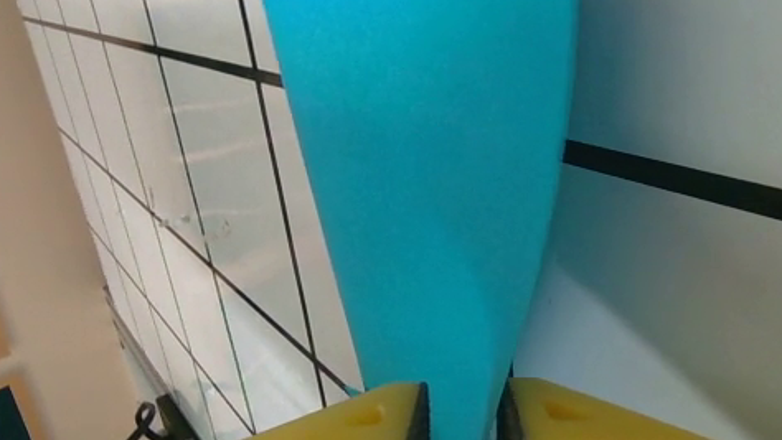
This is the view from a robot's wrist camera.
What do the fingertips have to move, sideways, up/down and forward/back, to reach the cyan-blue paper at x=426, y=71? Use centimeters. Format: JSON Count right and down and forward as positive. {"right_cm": -0.6, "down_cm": -4.0, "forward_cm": 3.5}
